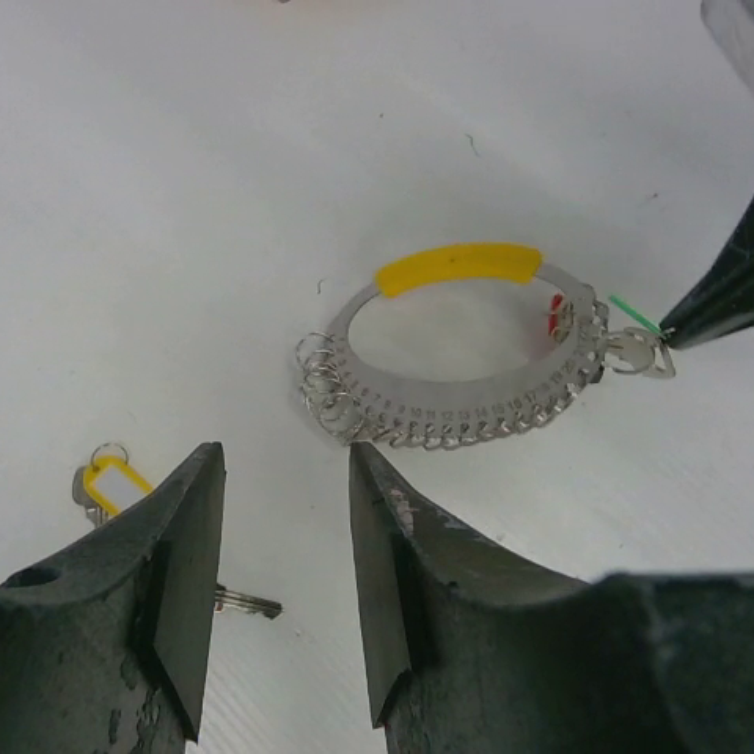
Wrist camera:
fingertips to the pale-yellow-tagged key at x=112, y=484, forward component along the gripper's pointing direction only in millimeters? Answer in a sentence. The forward distance from the fingertips along the tool axis to the pale-yellow-tagged key at x=112, y=484 is 70 millimeters.
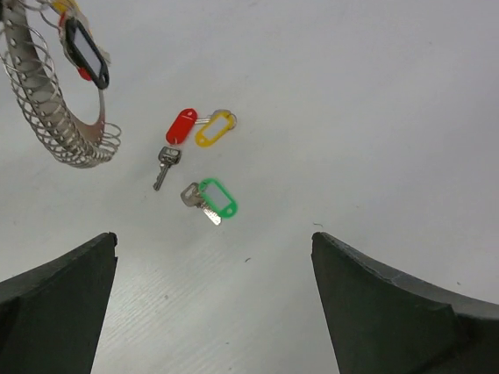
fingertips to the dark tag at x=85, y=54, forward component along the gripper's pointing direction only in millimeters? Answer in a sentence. The forward distance from the fingertips along the tool axis to the dark tag at x=85, y=54 is 113 millimeters.
